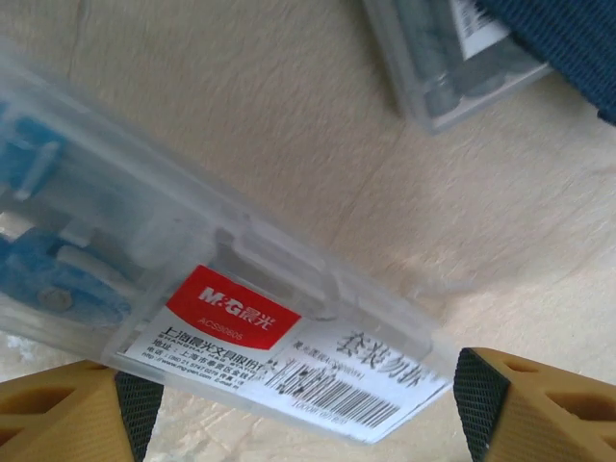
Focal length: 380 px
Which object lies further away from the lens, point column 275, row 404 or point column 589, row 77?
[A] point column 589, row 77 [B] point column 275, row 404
B
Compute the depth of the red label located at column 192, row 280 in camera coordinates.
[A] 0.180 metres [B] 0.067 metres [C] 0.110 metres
B
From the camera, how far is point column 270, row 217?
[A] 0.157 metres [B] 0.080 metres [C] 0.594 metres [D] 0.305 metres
B
